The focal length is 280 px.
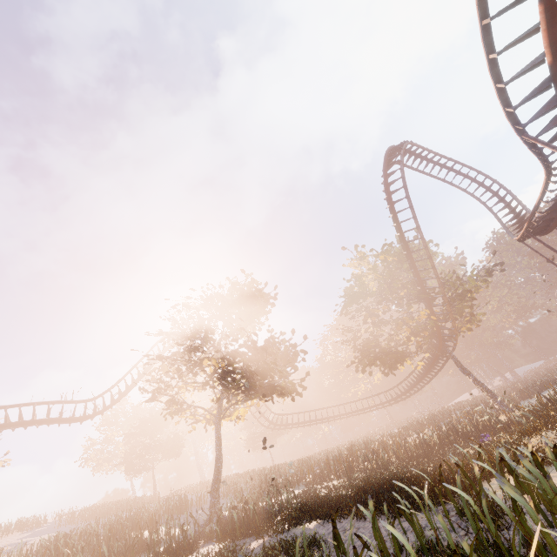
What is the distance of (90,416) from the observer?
2452cm

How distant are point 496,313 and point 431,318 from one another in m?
58.4

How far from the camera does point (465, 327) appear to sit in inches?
1203

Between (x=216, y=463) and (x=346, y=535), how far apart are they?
11.7 m

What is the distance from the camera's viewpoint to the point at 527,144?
11.0 m

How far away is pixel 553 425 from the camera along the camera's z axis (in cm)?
1198

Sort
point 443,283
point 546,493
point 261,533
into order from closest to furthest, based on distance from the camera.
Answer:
1. point 546,493
2. point 261,533
3. point 443,283

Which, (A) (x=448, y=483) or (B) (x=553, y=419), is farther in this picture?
(B) (x=553, y=419)

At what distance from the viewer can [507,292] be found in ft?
220

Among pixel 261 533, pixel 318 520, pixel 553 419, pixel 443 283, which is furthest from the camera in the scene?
pixel 443 283

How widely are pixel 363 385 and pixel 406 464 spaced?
175 ft

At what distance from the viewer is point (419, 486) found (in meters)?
8.55

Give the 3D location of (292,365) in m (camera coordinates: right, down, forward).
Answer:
(1.08, 6.49, 20.88)

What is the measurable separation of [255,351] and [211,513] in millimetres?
8943

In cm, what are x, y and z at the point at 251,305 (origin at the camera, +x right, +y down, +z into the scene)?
(-204, 204, 2139)

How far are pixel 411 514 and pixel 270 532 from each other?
884 cm

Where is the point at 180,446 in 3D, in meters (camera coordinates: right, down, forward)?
(-14.96, 25.74, 42.56)

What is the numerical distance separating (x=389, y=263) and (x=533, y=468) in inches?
1130

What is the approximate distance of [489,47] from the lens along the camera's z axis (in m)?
8.75

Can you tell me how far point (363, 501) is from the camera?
9.28 metres

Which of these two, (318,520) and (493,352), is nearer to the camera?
(318,520)

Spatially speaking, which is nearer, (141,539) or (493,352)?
(141,539)

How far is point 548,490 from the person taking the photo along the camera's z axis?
140 inches
